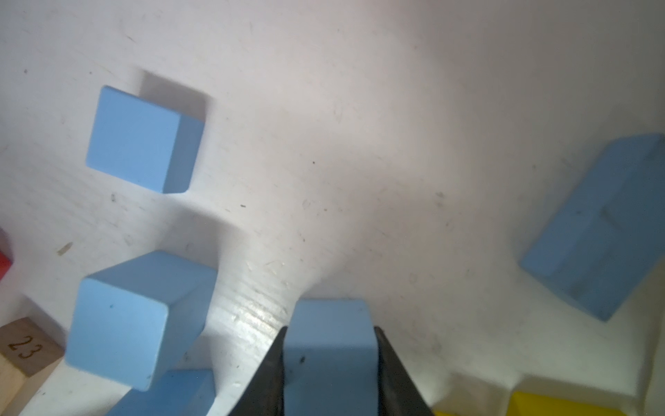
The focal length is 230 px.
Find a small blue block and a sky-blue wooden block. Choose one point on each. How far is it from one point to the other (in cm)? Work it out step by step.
Small blue block: at (144, 139), depth ~ 8.4 cm
Sky-blue wooden block: at (599, 247), depth ~ 8.4 cm
Offset across the image ~ 16.7 cm
Depth offset = 8.4 - 8.4 = 0.0 cm
Distance = sqrt(offset across the image**2 + depth offset**2) = sqrt(16.7**2 + 0.0**2) = 16.7 cm
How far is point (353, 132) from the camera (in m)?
0.096
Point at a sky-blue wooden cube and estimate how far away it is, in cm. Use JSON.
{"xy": [181, 395], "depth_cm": 9.4}
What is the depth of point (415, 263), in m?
0.100
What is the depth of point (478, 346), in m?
0.102
